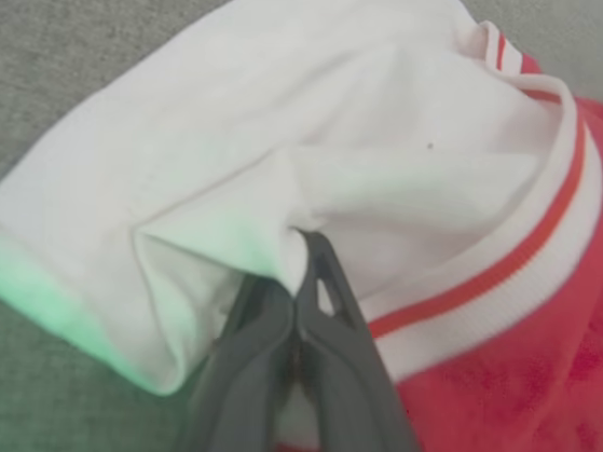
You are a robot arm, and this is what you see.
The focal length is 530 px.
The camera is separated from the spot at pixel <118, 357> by 8.2 centimeters.
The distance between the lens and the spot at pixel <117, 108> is 9.2 centimeters.
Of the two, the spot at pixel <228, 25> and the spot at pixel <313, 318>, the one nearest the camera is the spot at pixel <313, 318>.
